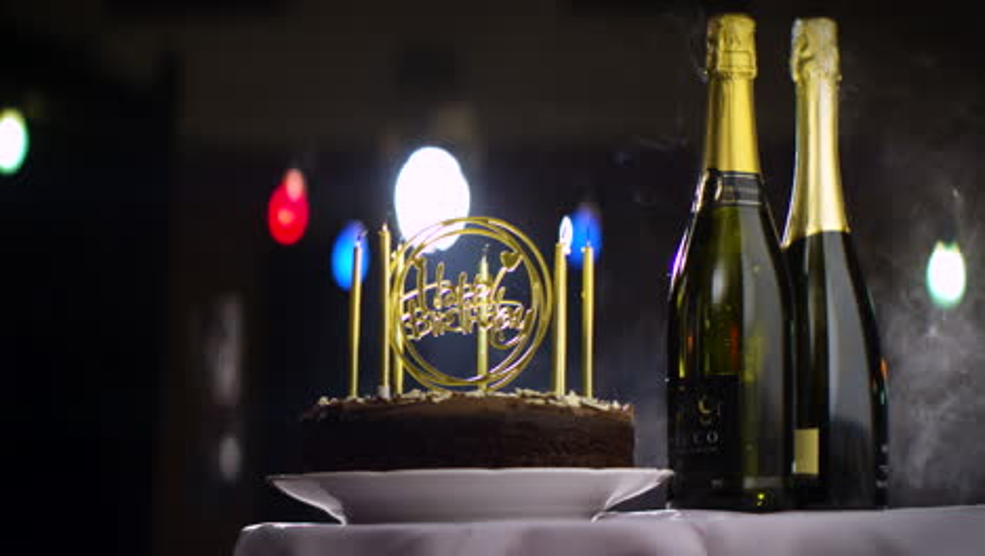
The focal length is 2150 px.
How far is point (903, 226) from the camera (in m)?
1.807
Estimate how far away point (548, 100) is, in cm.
193.7
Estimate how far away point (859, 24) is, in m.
1.860
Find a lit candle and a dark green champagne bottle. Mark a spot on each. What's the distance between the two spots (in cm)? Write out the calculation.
Lit candle: at (560, 304), depth ≈ 143.1 cm
Dark green champagne bottle: at (731, 310), depth ≈ 148.4 cm
Gap in the image plane ≈ 11.9 cm
Depth gap = 148.4 - 143.1 = 5.3 cm
Distance = sqrt(gap in the image plane^2 + depth gap^2) = sqrt(11.9^2 + 5.3^2) = 13.0 cm
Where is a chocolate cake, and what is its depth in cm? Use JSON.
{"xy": [466, 432], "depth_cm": 132.8}
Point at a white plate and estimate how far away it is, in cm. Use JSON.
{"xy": [470, 493], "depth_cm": 124.2}
